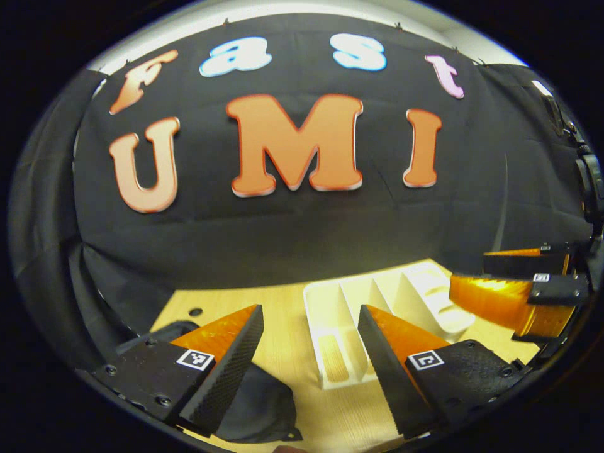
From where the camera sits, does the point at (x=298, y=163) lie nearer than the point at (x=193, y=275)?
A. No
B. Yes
B
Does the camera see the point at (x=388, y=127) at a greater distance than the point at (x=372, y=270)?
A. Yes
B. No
B
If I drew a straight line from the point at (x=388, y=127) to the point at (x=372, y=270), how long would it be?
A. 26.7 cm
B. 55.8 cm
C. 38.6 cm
B
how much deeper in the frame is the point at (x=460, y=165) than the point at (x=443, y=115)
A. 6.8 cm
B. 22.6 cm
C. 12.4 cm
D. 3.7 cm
A
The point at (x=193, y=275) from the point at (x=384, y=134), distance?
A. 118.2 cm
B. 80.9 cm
B
